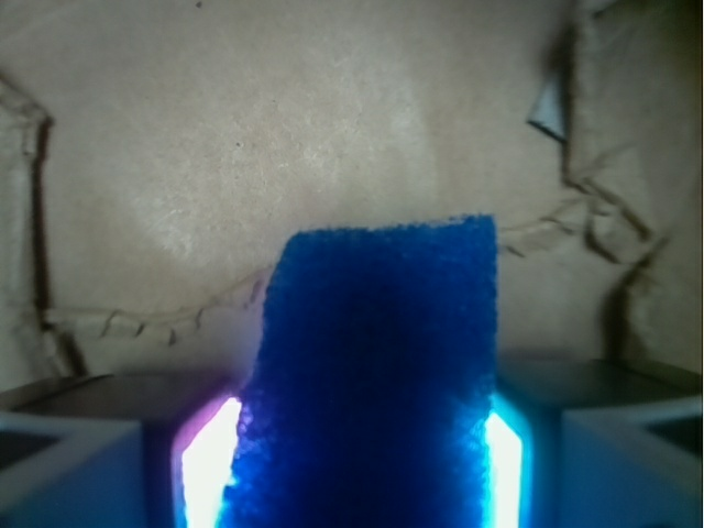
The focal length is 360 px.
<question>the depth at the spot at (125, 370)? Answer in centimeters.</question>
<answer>6.6cm</answer>
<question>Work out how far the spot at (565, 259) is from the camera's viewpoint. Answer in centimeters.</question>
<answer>6.9cm</answer>
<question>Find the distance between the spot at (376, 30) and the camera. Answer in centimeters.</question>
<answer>6.3cm</answer>
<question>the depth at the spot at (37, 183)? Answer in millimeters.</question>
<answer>63mm</answer>
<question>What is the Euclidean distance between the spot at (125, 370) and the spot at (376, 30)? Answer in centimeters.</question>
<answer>7.8cm</answer>
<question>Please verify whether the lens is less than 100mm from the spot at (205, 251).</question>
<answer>yes</answer>
